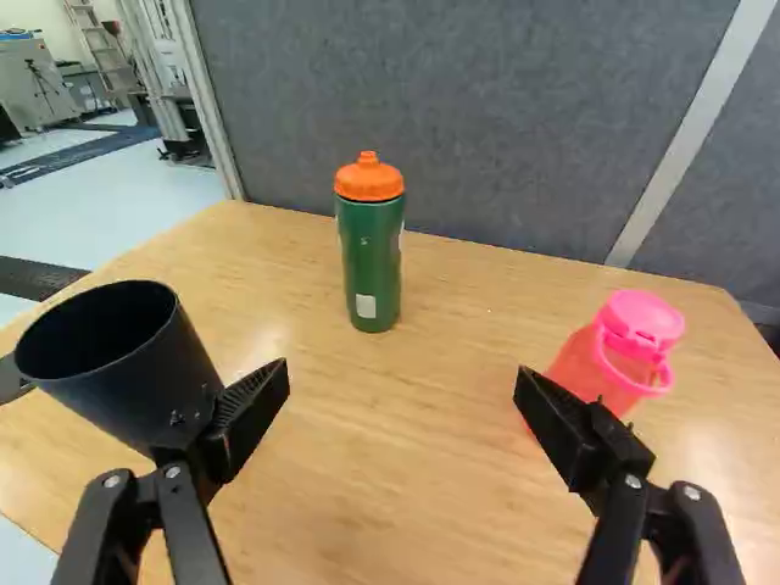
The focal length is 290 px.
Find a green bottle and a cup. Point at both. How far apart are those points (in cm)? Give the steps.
Green bottle: at (372, 262), depth ≈ 32.6 cm
Cup: at (116, 365), depth ≈ 16.2 cm
Gap across the image ≈ 15.3 cm
Depth gap = 32.6 - 16.2 = 16.4 cm
Straight-line distance = sqrt(gap across the image^2 + depth gap^2) = sqrt(15.3^2 + 16.4^2) = 22.4 cm
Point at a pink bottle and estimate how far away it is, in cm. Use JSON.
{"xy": [611, 360], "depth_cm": 20.4}
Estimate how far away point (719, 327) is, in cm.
43.8
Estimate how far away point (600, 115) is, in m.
0.439
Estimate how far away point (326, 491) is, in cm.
26.7
